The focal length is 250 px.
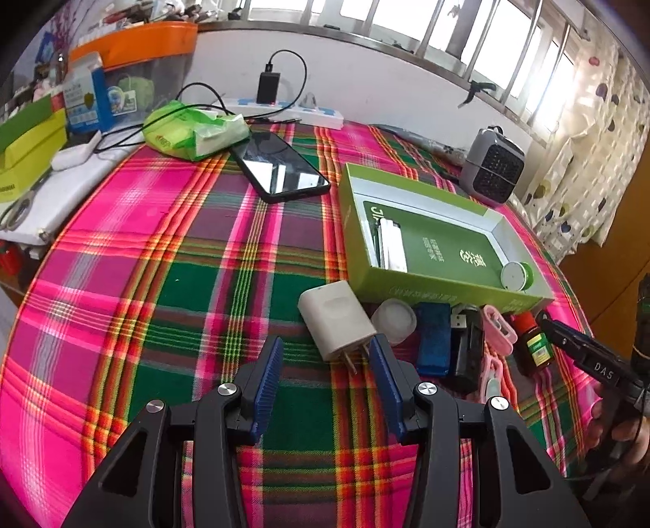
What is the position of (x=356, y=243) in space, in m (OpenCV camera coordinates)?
(0.022, -0.023, 0.171)

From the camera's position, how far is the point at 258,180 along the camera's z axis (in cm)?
22.8

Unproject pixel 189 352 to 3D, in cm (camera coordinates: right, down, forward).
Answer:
(-7.6, 4.3, 12.2)

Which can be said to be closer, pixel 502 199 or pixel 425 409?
pixel 425 409

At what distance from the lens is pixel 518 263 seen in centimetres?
20.8

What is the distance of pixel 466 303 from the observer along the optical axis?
17.4cm

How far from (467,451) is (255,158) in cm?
33.2

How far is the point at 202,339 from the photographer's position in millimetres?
129

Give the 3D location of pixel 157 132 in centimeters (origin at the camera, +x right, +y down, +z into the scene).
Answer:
(-20.9, -18.2, 22.4)

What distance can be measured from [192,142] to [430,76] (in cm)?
55.4

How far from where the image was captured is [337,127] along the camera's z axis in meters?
0.419

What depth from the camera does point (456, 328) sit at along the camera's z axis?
0.506 ft

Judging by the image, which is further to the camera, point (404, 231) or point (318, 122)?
point (318, 122)

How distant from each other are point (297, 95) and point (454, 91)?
389mm

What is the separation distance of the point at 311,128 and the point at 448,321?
39.6cm

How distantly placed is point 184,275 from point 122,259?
60 mm

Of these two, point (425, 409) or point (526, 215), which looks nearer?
point (425, 409)

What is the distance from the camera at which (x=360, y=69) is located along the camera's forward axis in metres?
0.418

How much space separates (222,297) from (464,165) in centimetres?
42.1

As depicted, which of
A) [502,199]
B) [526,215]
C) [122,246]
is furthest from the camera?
[526,215]

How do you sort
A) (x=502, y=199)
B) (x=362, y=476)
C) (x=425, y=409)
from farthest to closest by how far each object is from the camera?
(x=502, y=199) > (x=362, y=476) > (x=425, y=409)

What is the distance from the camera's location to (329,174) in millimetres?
277

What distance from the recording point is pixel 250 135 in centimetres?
29.3
